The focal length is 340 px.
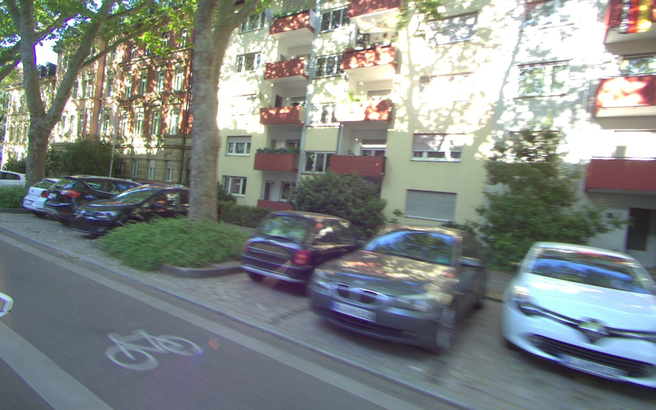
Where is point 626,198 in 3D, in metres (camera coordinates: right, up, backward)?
(11.11, 0.56, -12.62)

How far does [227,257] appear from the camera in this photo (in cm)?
753

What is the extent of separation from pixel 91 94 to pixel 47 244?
32503 mm

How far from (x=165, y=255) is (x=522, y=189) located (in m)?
11.4

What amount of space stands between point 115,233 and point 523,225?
12.7 metres

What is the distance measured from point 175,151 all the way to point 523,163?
78.6 ft

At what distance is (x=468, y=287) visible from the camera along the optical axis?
15.8ft

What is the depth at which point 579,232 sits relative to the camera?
35.9 feet

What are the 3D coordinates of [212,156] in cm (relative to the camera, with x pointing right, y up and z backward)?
(-298, 141, -861)

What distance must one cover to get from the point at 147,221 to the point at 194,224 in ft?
6.87

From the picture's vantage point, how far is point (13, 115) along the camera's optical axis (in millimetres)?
45178

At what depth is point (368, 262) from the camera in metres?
4.60

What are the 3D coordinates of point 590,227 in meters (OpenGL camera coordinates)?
(8.38, -0.42, -10.84)

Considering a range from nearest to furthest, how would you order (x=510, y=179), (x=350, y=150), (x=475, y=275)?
(x=475, y=275) → (x=510, y=179) → (x=350, y=150)

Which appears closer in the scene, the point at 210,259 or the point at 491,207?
the point at 210,259

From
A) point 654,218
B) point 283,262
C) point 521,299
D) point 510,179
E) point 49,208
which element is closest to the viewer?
point 521,299

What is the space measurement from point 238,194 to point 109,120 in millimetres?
18972

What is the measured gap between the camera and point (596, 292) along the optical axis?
163 inches

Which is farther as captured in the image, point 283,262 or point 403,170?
point 403,170

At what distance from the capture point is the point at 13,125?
45.3 m

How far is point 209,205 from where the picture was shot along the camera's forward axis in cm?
856

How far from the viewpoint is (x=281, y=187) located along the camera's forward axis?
74.7ft

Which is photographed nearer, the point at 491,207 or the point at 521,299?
the point at 521,299
